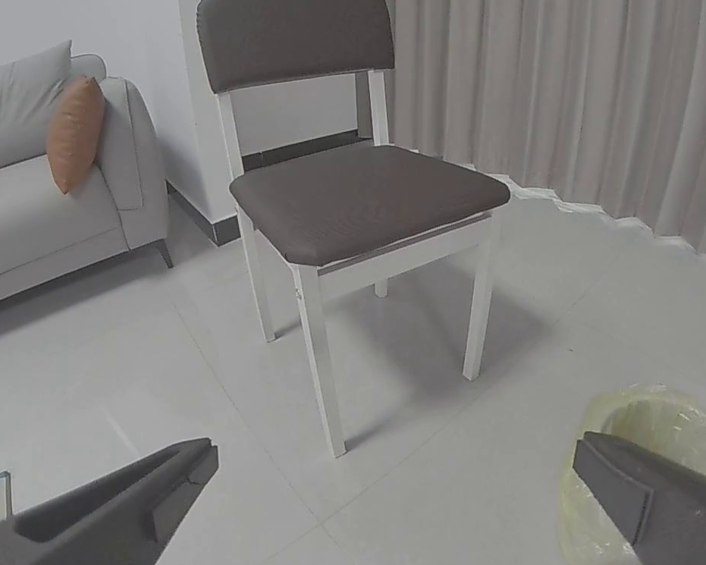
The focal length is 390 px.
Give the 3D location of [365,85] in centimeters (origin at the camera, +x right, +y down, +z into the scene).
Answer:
(6.3, -119.6, 220.7)

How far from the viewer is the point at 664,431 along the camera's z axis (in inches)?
17.56

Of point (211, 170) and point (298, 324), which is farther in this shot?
point (211, 170)

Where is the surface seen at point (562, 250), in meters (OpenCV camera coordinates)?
(0.723, -0.103, 1.242)

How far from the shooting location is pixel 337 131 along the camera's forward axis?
2.368 metres

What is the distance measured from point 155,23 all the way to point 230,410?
1294 mm

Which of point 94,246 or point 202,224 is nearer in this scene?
point 94,246

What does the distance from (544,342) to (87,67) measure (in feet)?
6.393

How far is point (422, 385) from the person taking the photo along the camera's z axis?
2.740 ft

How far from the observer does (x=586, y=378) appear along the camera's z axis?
2.588ft

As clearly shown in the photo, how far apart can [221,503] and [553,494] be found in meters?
0.580

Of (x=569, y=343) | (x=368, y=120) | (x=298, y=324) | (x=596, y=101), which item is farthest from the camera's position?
(x=368, y=120)

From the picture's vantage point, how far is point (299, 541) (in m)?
0.574

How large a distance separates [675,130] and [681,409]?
1152mm

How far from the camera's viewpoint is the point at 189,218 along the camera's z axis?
1.631 metres

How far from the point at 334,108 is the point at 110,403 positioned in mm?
2022

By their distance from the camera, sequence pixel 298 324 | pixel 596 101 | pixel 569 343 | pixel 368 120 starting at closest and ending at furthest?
pixel 569 343
pixel 298 324
pixel 596 101
pixel 368 120

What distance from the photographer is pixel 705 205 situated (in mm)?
1057

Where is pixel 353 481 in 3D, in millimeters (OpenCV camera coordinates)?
(-2, 354, 663)

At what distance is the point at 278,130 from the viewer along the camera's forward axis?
2.122 meters

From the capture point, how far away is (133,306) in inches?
44.44

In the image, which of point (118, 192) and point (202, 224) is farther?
point (202, 224)

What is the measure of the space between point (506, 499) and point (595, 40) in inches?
59.59
